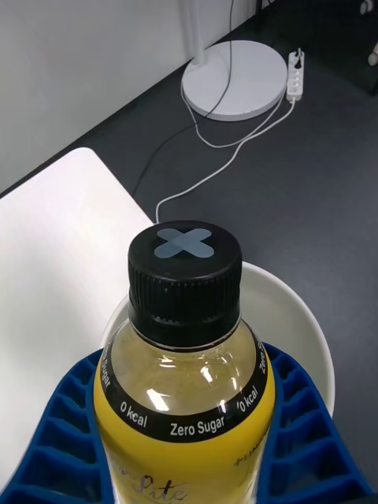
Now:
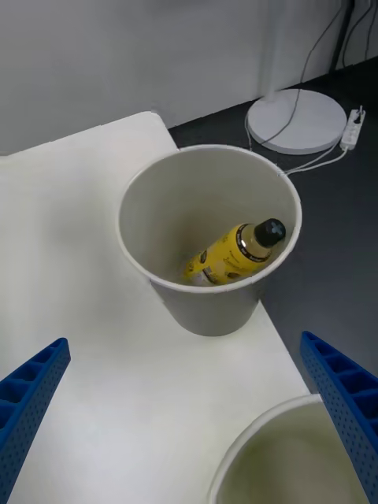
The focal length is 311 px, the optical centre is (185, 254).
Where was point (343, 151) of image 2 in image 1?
[291, 104]
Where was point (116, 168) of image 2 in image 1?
[62, 236]
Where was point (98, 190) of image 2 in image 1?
[50, 271]
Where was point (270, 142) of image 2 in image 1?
[214, 112]
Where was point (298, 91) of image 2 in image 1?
[230, 45]
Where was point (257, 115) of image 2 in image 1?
[193, 84]
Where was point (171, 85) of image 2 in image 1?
[90, 74]
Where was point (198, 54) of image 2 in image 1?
[110, 31]
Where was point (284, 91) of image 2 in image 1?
[215, 47]
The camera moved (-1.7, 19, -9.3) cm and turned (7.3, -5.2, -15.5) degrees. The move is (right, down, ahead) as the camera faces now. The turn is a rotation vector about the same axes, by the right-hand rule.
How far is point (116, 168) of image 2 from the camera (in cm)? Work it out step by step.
Same point in image 1: (62, 236)
Lens distortion: small
Corrected for the turn = (62, 236) rotated by (-7.3, 5.2, 15.5) degrees = (98, 248)
Parallax in y = 248 - 168 = 80 px
Pixels from centre = 248 - 254 = -6 px
Depth = (focal length × move down - pixels from centre × move ahead) / parallax = (311 × 19 - (-6) × (-9.3)) / 80 = (5909 - 55.8) / 80 = 5853.2 / 80 = 73.2 cm
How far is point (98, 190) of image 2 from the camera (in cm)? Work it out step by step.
Same point in image 1: (50, 271)
Lens distortion: small
Corrected for the turn = (50, 271) rotated by (-7.3, 5.2, 15.5) degrees = (76, 277)
Parallax in y = 277 - 190 = 87 px
Pixels from centre = 277 - 254 = 23 px
Depth = (focal length × move down - pixels from centre × move ahead) / parallax = (311 × 19 - 23 × (-9.3)) / 87 = (5909 - (-213.9)) / 87 = 6122.9 / 87 = 70.4 cm
